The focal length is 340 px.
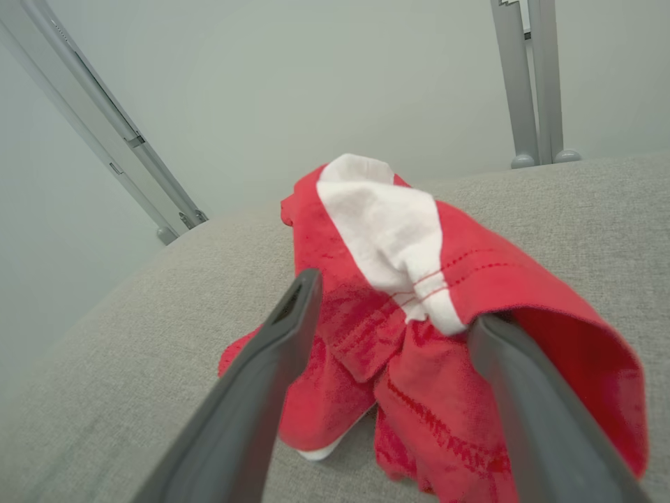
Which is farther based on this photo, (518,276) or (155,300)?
(155,300)

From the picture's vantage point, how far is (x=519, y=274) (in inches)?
3.39

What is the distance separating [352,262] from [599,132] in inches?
22.35

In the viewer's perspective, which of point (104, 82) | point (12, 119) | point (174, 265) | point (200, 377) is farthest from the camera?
point (104, 82)

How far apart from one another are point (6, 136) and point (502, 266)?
3.747ft

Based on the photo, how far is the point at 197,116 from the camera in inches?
35.51

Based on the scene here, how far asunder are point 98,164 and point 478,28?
1004 millimetres

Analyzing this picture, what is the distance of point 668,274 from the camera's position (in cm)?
15.1

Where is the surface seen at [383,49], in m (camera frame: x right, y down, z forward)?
(0.082, -0.343, 0.573)

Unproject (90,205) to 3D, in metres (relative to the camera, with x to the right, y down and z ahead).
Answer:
(-0.653, -0.125, 0.990)

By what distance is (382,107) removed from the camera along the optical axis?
642 mm

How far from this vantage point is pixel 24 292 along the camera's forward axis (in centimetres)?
88.1

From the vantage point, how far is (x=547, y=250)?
199 millimetres

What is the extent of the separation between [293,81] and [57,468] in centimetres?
67.5

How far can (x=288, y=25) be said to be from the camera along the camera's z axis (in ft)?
2.063

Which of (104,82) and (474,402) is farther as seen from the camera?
(104,82)

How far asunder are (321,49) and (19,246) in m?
0.838

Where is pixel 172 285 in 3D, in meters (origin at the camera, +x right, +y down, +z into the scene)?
(-0.184, 0.039, 0.414)

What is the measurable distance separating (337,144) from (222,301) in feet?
1.695

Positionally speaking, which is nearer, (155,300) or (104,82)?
(155,300)

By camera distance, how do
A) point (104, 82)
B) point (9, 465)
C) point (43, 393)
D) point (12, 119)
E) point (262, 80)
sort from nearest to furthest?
point (9, 465)
point (43, 393)
point (262, 80)
point (12, 119)
point (104, 82)

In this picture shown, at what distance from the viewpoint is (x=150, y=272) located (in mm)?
501

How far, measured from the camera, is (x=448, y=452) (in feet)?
0.322
